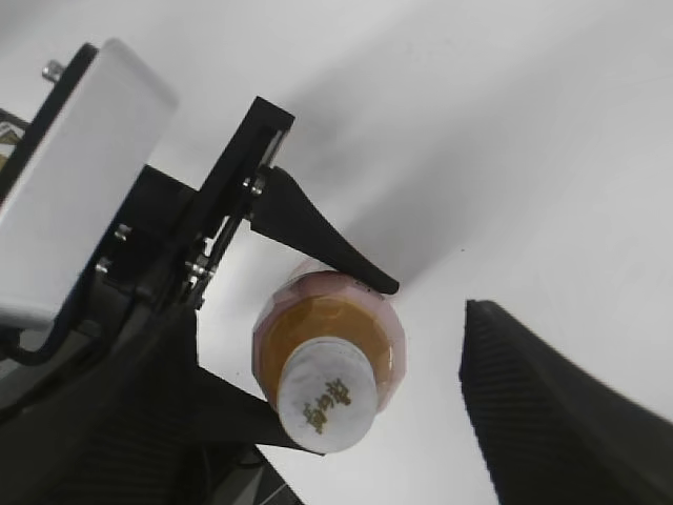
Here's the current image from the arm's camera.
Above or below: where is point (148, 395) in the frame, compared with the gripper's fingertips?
below
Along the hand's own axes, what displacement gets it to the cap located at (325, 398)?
0.2 centimetres left; 3.1 centimetres down; 1.6 centimetres forward
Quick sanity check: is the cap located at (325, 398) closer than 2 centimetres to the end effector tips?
no
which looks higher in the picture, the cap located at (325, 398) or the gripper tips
the gripper tips
